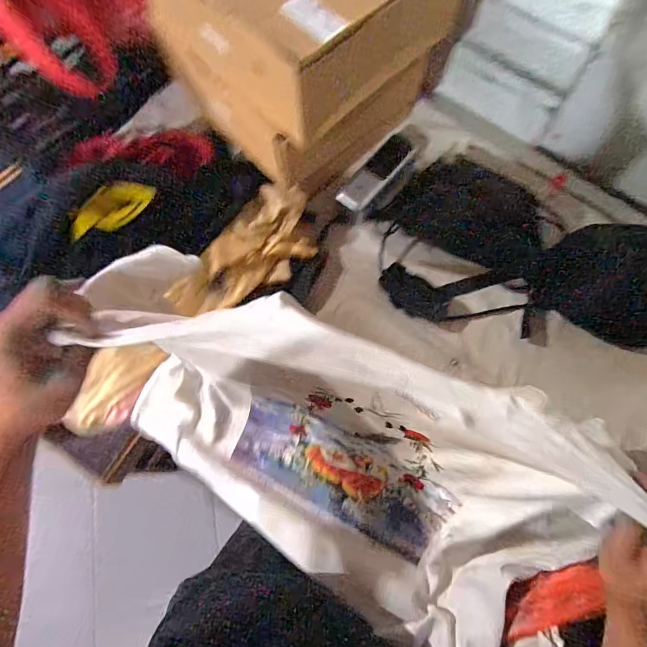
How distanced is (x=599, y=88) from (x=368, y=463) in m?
0.62

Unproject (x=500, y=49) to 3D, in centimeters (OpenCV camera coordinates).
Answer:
(26.6, -40.8, 62.4)

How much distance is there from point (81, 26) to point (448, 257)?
563 millimetres

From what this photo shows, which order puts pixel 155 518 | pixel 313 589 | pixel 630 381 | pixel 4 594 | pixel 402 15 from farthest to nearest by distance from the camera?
1. pixel 155 518
2. pixel 630 381
3. pixel 313 589
4. pixel 402 15
5. pixel 4 594

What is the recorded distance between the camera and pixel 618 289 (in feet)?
1.90

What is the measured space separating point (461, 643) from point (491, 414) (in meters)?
0.31

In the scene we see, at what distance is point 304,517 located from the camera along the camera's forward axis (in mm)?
535

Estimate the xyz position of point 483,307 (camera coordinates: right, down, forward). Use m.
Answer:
(0.242, -0.023, 0.609)

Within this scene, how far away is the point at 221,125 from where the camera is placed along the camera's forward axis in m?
0.61

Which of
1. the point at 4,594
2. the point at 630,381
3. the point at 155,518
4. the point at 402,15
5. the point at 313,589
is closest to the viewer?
the point at 4,594

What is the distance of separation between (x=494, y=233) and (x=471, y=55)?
279mm

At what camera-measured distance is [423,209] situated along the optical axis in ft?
2.09

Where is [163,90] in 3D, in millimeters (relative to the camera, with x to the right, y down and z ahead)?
(-271, -395, 733)

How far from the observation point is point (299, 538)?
0.53 metres

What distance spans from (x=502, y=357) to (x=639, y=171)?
0.35 meters

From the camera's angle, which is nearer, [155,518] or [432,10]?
[432,10]

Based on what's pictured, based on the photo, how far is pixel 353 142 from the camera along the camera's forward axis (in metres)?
0.61

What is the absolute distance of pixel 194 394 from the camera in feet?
1.80

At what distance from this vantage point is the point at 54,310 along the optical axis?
1.113 feet

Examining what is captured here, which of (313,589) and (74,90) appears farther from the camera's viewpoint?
(74,90)

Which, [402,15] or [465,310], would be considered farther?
[465,310]

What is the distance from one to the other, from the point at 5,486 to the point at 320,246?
0.47 m

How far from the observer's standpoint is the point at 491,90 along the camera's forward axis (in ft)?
2.20
